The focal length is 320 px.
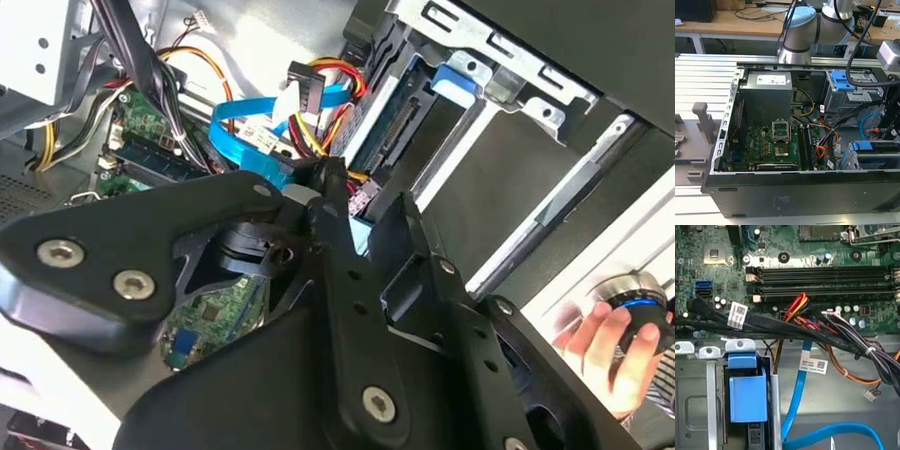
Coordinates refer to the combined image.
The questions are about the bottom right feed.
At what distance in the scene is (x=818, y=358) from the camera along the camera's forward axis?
0.300 m

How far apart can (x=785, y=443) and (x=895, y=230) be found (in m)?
0.228

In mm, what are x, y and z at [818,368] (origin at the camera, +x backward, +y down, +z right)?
(-293, 28, 27)

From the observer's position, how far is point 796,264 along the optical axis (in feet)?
1.104

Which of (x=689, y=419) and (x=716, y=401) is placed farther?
(x=689, y=419)

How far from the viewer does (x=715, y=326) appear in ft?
0.863

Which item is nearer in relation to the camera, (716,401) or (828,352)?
(716,401)

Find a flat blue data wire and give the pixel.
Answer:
(836, 430)

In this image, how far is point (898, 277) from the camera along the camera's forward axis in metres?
0.333

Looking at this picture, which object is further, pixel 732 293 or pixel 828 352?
pixel 732 293

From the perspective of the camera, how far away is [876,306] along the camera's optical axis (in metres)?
0.343

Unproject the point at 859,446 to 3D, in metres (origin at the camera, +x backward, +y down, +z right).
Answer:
(-0.348, 0.116, 0.075)

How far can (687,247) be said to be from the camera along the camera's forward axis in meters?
0.324

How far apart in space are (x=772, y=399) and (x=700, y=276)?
0.181m

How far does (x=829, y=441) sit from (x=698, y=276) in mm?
221

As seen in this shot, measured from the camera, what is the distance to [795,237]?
1.108 feet

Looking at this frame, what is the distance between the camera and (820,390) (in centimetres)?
34.7

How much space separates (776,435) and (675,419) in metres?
0.173
